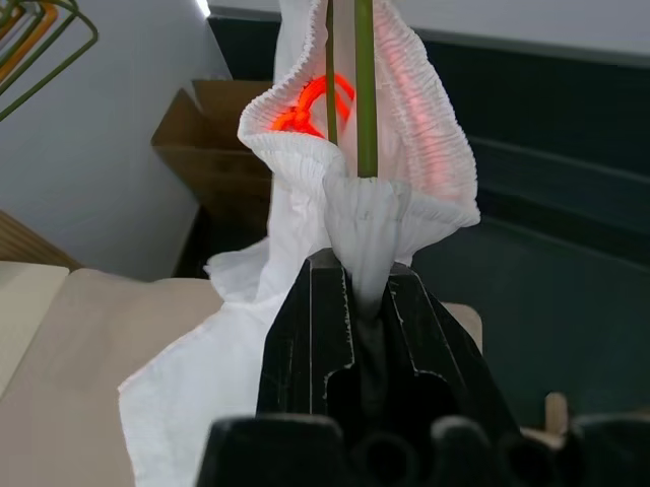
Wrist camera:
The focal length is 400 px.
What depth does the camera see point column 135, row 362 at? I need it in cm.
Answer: 36.0 cm.
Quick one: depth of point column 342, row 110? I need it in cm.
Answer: 13.5 cm.
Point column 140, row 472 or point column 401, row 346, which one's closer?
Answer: Point column 401, row 346.
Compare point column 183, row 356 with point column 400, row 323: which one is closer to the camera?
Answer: Point column 400, row 323.
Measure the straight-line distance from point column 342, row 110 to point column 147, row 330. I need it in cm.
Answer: 32.2 cm.
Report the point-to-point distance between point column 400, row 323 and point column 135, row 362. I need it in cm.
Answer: 35.8 cm.
